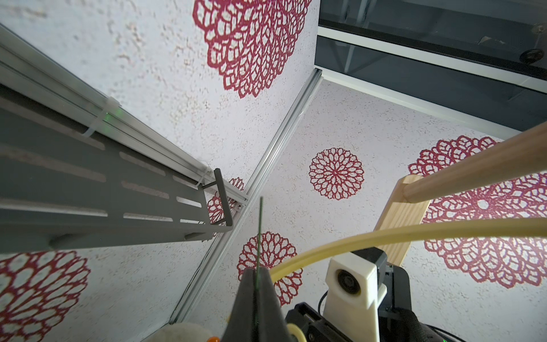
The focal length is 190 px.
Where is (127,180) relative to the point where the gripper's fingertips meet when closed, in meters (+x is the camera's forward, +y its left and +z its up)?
(0.107, 0.140, 0.040)

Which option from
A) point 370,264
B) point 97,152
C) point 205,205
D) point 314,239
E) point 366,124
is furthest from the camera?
point 366,124

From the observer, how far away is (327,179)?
2.074 ft

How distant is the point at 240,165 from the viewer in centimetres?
55.0

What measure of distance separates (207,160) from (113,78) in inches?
8.71

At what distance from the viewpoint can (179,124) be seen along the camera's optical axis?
30.3 cm

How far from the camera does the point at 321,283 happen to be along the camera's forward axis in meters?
0.56

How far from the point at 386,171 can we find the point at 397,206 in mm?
362

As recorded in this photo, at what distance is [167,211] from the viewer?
24.7 centimetres

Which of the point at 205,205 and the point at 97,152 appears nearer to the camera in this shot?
the point at 97,152

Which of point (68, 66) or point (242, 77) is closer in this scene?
point (68, 66)

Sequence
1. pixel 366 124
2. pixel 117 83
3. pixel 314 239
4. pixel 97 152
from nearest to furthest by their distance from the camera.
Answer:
1. pixel 97 152
2. pixel 117 83
3. pixel 314 239
4. pixel 366 124

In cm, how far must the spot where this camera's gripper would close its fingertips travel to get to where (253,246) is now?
56.0

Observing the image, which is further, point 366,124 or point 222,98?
point 366,124

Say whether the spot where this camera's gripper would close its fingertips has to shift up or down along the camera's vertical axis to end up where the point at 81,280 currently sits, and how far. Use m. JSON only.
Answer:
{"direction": "down", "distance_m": 0.102}

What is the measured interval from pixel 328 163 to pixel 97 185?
608 mm

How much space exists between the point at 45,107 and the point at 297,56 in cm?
54.9

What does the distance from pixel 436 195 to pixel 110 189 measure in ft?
1.21

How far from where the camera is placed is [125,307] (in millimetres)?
391

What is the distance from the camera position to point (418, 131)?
61.7 centimetres

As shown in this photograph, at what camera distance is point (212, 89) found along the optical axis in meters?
0.33

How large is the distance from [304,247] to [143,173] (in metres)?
0.51

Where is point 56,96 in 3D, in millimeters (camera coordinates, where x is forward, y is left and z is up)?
(148, 158, 53)

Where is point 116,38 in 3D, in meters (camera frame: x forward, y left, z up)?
(0.191, 0.143, 0.122)

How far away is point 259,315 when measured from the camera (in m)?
0.07

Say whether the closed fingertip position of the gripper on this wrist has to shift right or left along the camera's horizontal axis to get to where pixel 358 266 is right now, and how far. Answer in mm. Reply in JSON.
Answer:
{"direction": "right", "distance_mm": 79}

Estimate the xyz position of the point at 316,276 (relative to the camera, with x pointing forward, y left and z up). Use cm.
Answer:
(56.3, -16.7, -29.6)
